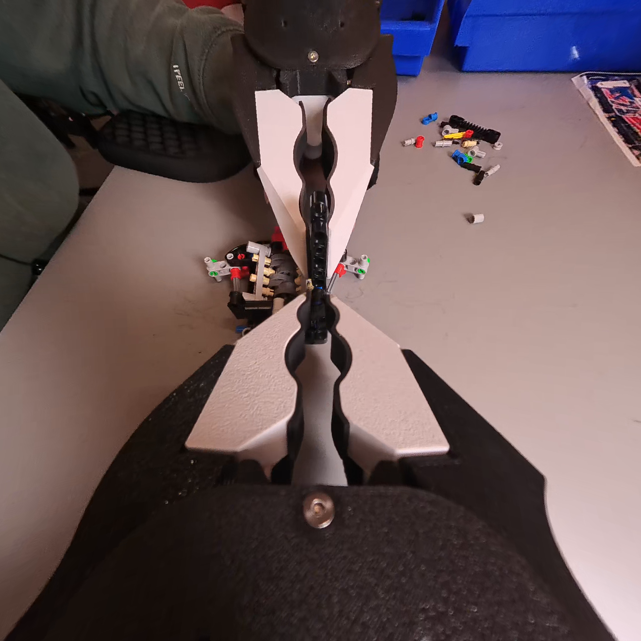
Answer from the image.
Prompt: How far from point (615, 298) is the part-built lego model at (256, 277) in metres?
Response: 0.251m.

Prompt: Which one is more in the foreground, the part-built lego model at (256, 277) or point (460, 63)?
Response: The part-built lego model at (256, 277).

Prompt: depth of point (615, 298)
I need it in metres.
Response: 0.190m.

Prompt: Range to point (459, 183) in metres?
Response: 0.252m.

Prompt: Which one's further back, point (340, 84) or point (43, 296)?
Response: Point (43, 296).

